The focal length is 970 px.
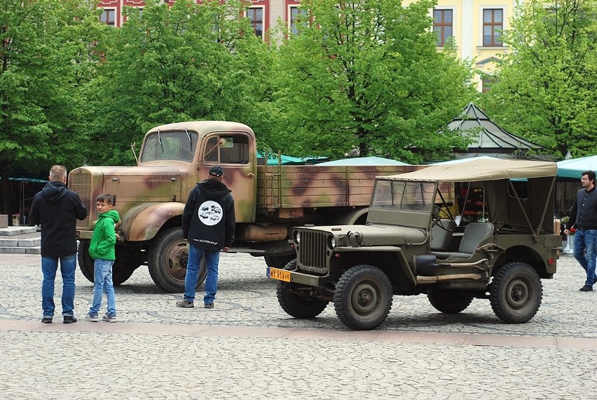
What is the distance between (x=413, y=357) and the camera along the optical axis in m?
8.81

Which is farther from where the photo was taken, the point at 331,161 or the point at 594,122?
the point at 594,122

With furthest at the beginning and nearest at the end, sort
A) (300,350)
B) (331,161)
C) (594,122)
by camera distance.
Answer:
(594,122), (331,161), (300,350)

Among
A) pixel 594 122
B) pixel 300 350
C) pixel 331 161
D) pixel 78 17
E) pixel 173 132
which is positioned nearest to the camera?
pixel 300 350

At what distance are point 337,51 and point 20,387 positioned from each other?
25.5 m

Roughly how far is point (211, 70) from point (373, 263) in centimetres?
2456

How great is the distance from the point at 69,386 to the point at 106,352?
1.55 m

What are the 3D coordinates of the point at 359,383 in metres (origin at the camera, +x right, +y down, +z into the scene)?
(0.48, 1.43, 7.58)

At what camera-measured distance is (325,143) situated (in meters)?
31.8

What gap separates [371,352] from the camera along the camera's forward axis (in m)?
9.06

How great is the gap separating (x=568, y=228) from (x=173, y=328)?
25.4 feet

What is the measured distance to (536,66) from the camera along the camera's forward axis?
123ft

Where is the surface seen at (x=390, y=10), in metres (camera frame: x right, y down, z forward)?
(3.04, -6.25, 32.09)

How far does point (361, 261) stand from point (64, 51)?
27007 mm

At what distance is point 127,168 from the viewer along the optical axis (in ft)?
48.6

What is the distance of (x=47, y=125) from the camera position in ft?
110

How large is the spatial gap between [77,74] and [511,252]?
32169 mm

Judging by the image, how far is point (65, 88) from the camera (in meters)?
35.8

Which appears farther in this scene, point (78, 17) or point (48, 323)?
point (78, 17)

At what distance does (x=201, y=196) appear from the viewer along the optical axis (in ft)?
40.6

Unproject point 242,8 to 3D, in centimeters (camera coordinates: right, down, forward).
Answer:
(-269, -913, 4641)

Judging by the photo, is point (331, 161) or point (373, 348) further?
point (331, 161)

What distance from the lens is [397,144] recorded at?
3127 cm
